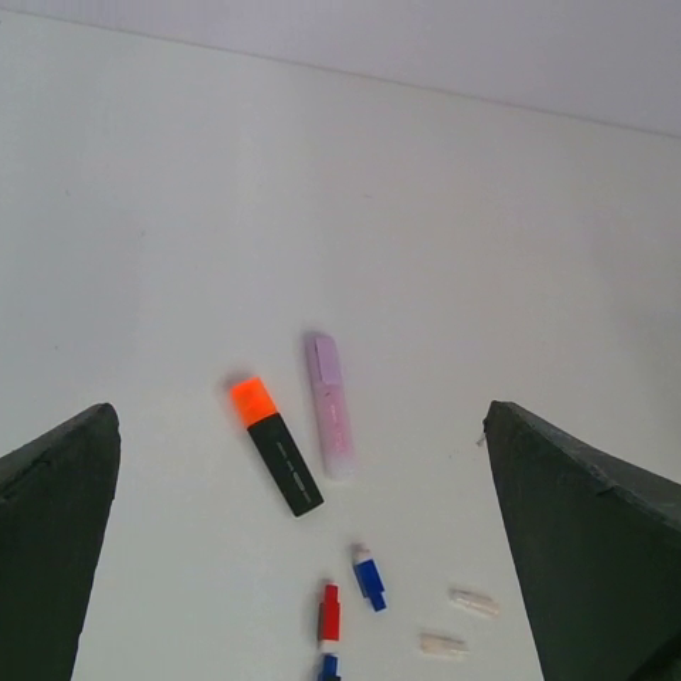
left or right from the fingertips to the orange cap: left
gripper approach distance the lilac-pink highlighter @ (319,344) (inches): 9.2
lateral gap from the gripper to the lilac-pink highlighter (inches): 0.3 right
